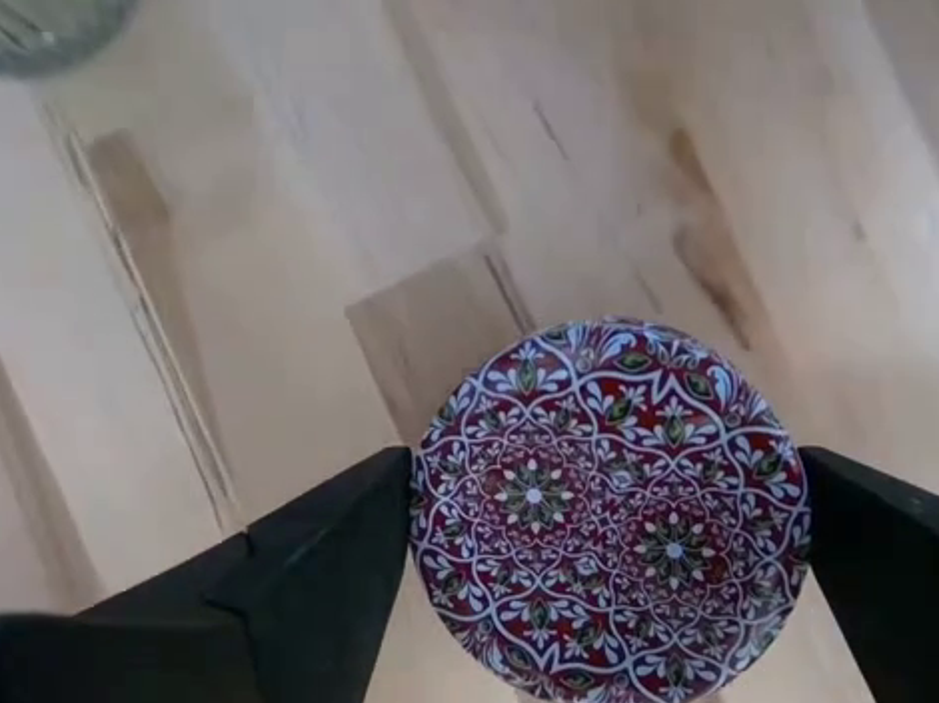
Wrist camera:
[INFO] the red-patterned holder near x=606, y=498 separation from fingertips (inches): 0.5
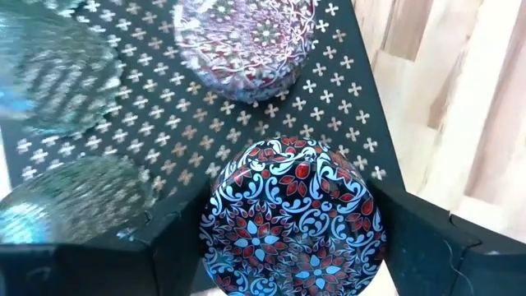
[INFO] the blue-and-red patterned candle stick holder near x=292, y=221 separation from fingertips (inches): 1.2
